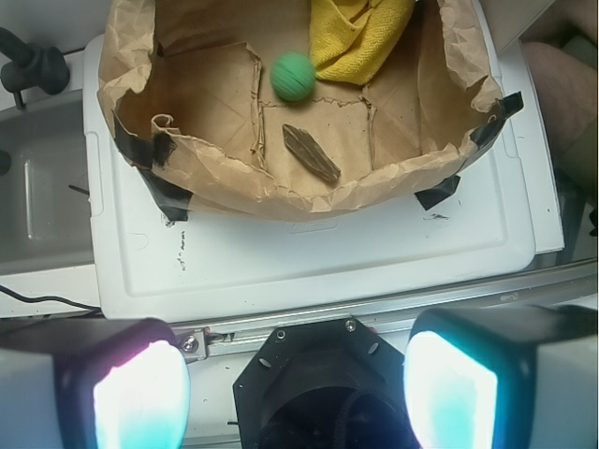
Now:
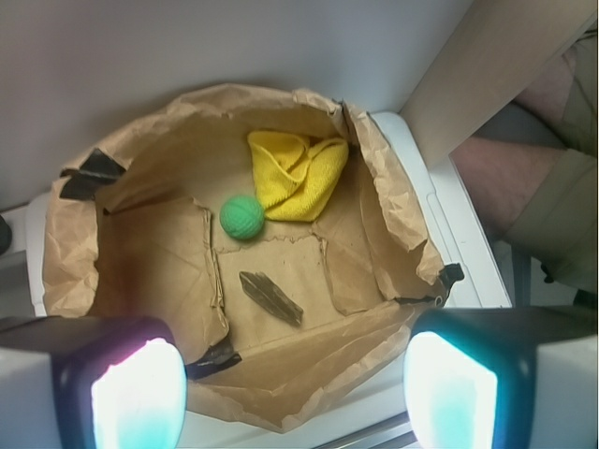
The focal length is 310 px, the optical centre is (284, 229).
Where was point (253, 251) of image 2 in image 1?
[298, 108]
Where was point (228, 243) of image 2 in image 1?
[275, 99]
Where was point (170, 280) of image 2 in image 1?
[215, 125]
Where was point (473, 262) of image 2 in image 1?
[527, 157]
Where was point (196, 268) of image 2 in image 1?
[240, 117]
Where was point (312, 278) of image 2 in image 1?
[354, 144]
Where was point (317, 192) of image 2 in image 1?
[375, 44]
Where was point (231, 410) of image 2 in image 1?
[263, 185]
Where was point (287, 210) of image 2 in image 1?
[340, 67]
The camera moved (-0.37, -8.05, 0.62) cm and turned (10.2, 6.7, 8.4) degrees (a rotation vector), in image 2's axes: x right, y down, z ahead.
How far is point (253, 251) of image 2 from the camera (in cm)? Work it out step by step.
In image 1: (298, 108)
Lens distortion: small
Without the rotation = (298, 108) rotated by (-10.2, -6.7, -8.4) degrees = (249, 169)
Parallax in y = 169 - 251 = -82 px
Pixels from centre = 169 - 229 = -60 px
Depth = (focal length · move down - pixels from centre · move ahead) / parallax = (310 · (-8.05) - (-60) · 0.62) / (-82) = (-2495.5 - (-37.2)) / (-82) = -2458.3 / (-82) = 30.0 cm
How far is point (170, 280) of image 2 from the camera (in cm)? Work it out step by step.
In image 1: (215, 125)
Lens distortion: small
Without the rotation = (215, 125) rotated by (-10.2, -6.7, -8.4) degrees = (169, 194)
Parallax in y = 194 - 280 = -86 px
Pixels from centre = 194 - 229 = -35 px
Depth = (focal length · move down - pixels from centre · move ahead) / parallax = (310 · (-8.05) - (-35) · 0.62) / (-86) = (-2495.5 - (-21.7)) / (-86) = -2473.8 / (-86) = 28.8 cm
